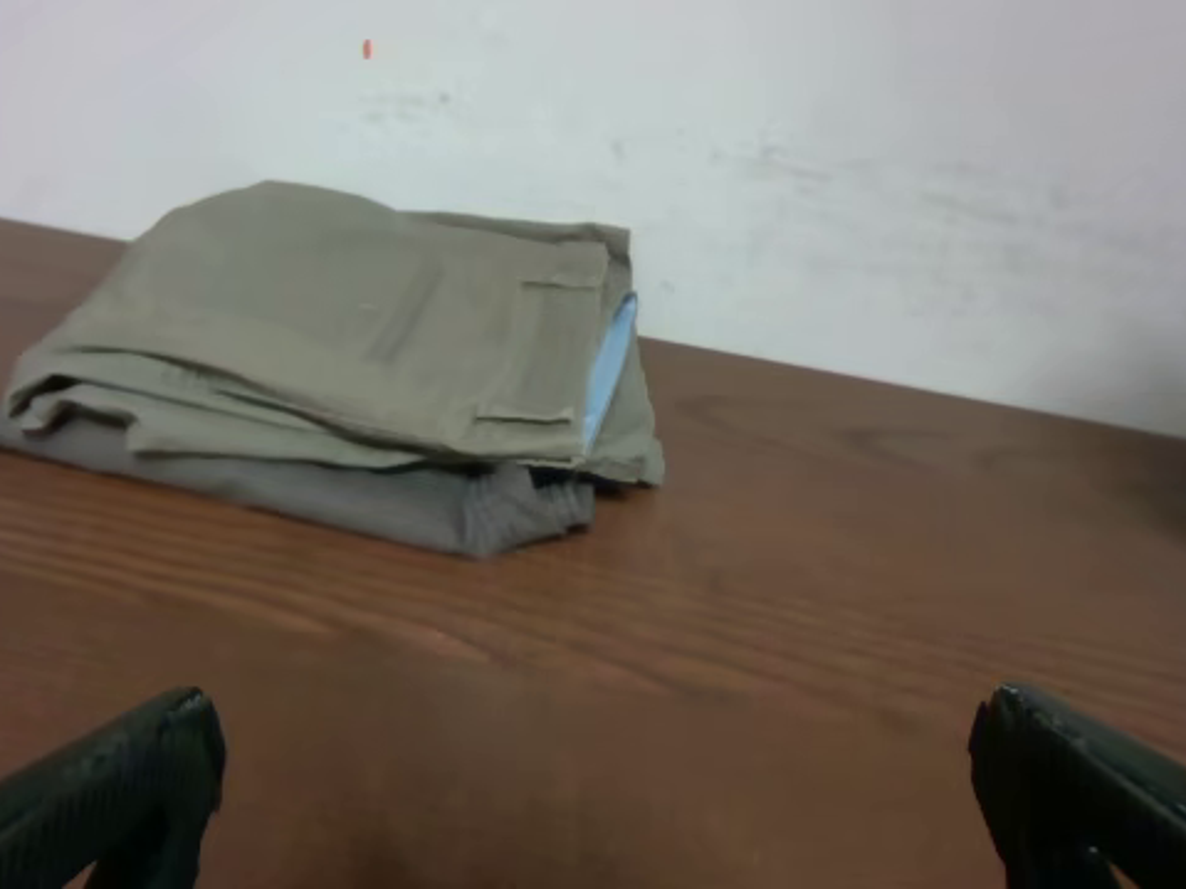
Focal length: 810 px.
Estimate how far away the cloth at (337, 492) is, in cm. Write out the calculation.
True size ~ 25.6 cm
Edges: (48, 460), (585, 521)
Size in pixels = sqrt((585 - 48)**2 + (521 - 460)**2) = 540 px
Distance = focal length * true size / size in pixels = 810 * 25.6 / 540 = 38.4 cm
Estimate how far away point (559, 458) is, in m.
0.37
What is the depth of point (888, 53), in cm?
51.1
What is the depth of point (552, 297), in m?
0.50
